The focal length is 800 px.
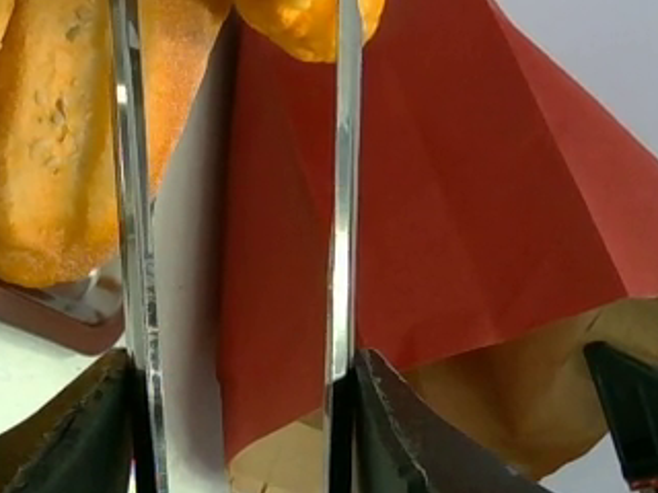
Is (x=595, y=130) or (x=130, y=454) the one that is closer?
(x=130, y=454)

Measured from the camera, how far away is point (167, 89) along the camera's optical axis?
23.7 centimetres

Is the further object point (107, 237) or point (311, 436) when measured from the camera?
point (311, 436)

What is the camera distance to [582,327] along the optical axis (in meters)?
0.495

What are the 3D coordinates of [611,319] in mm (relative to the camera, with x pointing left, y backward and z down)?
(-167, -481, 43)

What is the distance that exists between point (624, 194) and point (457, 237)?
82 mm

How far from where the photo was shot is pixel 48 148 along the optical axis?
224 millimetres

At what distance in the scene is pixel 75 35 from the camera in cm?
22.3

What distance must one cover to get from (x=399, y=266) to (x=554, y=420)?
0.234 m

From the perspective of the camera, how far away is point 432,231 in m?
0.365

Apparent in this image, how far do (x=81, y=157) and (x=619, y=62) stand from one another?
677 millimetres

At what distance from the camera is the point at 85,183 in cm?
23.4

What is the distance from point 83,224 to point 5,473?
0.524 ft

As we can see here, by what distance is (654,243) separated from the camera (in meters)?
0.367

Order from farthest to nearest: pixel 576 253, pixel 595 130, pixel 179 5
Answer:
pixel 595 130
pixel 576 253
pixel 179 5

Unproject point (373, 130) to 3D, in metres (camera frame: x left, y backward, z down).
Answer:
(-0.021, -0.384, -0.056)

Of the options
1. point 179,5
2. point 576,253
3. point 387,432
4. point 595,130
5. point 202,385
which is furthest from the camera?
point 202,385

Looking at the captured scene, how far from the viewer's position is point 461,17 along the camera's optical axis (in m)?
0.402

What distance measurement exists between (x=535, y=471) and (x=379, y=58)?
297mm

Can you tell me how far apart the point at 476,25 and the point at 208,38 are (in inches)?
7.54

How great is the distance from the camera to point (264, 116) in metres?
0.410

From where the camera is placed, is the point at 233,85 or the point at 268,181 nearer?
the point at 268,181

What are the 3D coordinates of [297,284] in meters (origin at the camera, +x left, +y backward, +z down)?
(0.016, -0.386, 0.018)
